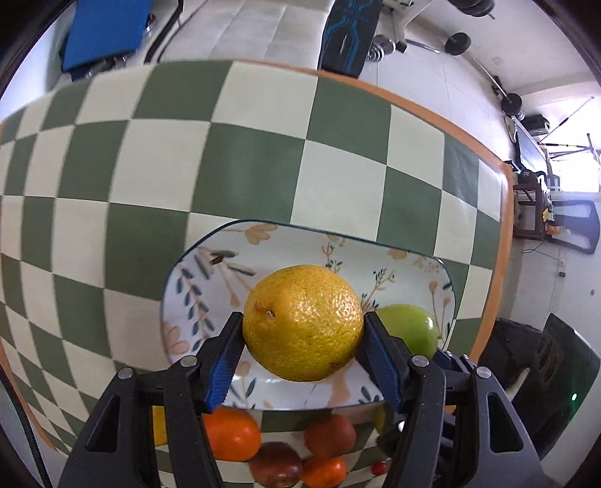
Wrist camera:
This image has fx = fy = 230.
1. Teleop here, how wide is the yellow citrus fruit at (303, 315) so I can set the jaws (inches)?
2.2 inches
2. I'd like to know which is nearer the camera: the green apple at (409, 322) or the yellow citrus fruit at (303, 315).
the yellow citrus fruit
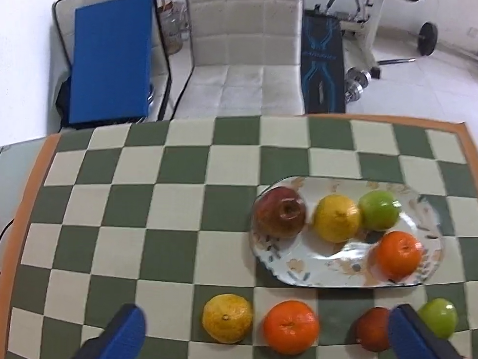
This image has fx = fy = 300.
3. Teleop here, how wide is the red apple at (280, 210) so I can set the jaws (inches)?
2.5 inches
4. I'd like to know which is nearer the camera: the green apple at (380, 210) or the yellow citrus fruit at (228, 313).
the yellow citrus fruit
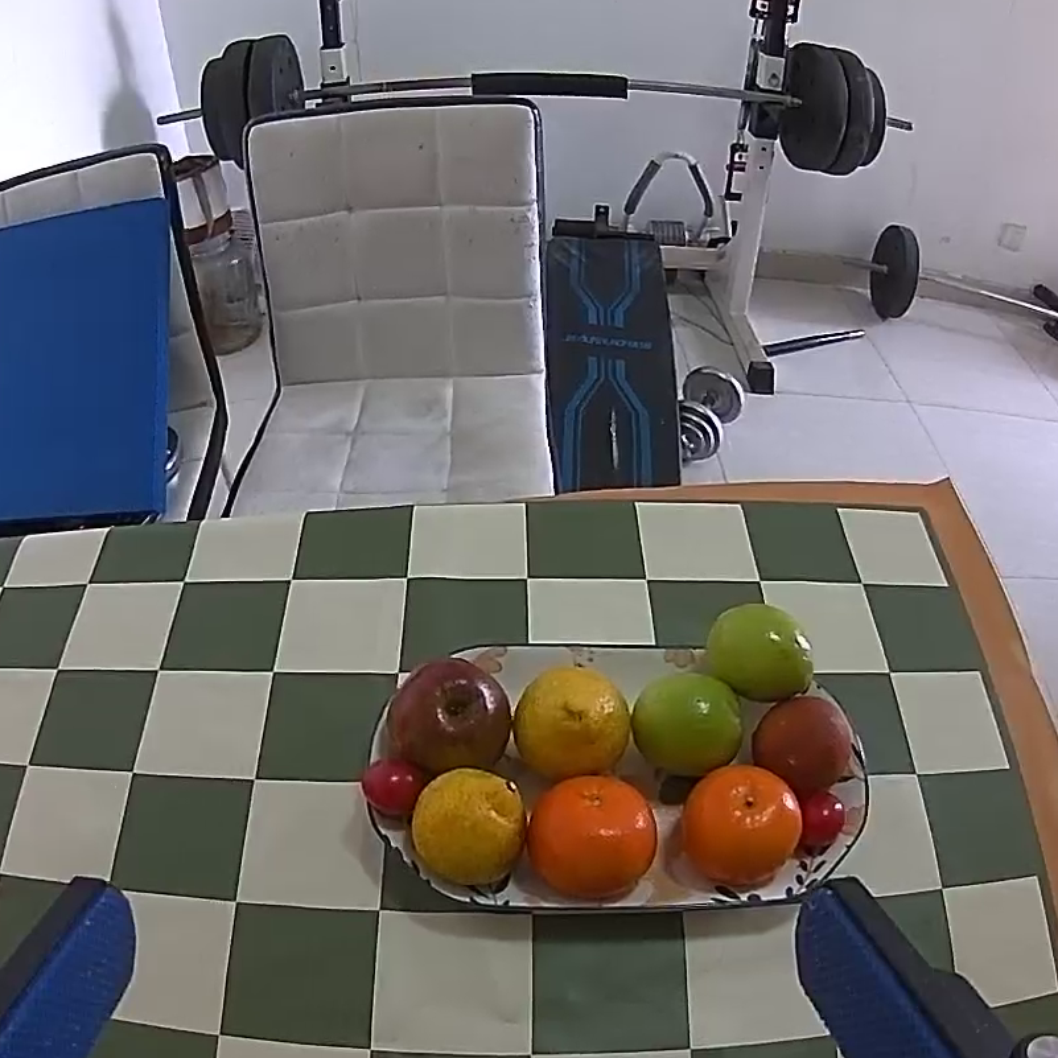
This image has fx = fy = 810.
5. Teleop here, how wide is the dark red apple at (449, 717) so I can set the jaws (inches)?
2.4 inches
